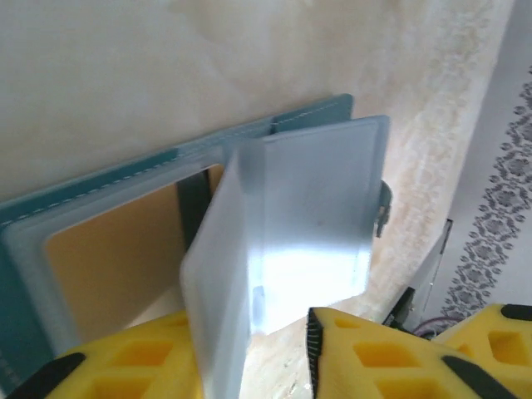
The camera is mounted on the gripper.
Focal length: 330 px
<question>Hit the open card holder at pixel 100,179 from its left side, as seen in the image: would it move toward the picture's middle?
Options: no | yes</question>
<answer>yes</answer>
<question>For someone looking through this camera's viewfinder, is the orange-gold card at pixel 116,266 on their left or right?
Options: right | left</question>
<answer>left</answer>
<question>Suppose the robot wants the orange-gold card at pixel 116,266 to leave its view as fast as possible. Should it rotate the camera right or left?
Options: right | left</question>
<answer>right</answer>
